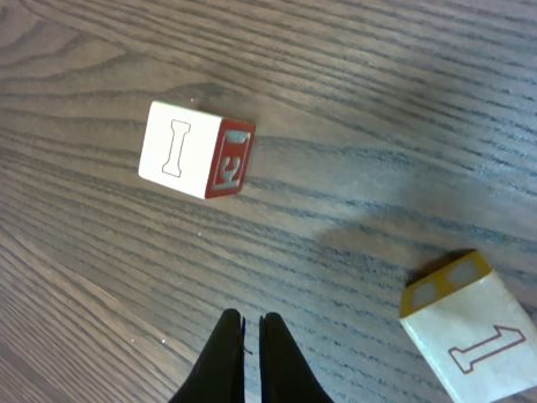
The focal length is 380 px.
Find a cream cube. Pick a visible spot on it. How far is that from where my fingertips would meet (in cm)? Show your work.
Where the fingertips would meet: at (260, 331), depth ≈ 9.5 cm
Cream cube: at (197, 147), depth ≈ 13.1 cm
Ahead = object depth − fingertip depth = 13.1 − 9.5 = 3.6 cm
Right of the fingertips ≈ -2.2 cm
Down from the fingertips ≈ -5.1 cm
Distance = √(ahead² + right² + down²) = √(3.6² + (-2.2)² + (-5.1)²) = 6.6 cm
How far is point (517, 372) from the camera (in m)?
0.099
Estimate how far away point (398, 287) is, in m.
0.138
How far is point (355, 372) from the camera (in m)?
0.147
